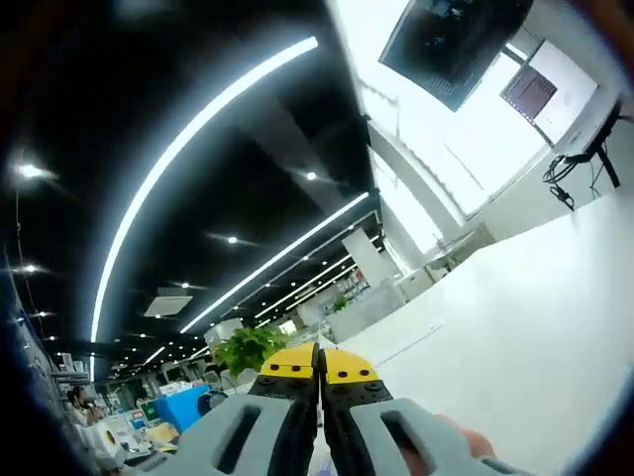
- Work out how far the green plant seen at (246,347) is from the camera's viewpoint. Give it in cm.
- 78.2 cm
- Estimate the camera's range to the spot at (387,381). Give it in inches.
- 12.8 in
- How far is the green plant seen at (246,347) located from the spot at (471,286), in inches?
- 34.8 in
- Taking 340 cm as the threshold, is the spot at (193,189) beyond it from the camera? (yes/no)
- No
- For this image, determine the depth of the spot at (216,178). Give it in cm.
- 219.3 cm
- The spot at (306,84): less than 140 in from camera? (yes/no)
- Yes
